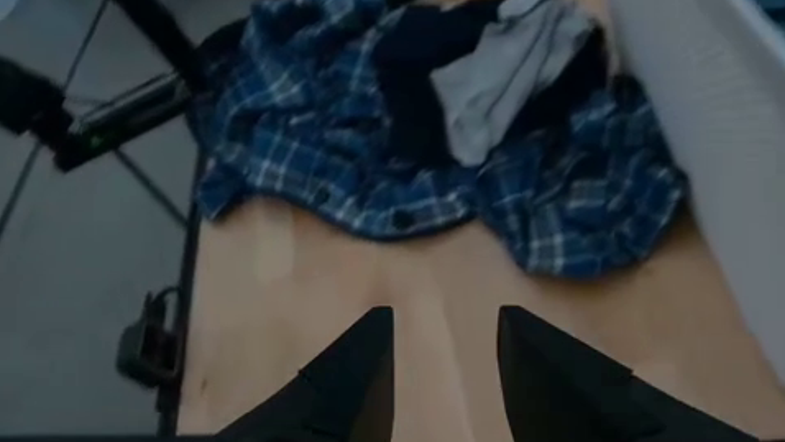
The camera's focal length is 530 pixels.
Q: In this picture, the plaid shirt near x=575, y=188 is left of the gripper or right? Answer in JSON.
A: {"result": "right"}
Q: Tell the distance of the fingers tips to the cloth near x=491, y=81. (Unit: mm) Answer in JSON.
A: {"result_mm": 349}
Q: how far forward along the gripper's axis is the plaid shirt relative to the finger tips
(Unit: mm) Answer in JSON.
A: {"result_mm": 300}
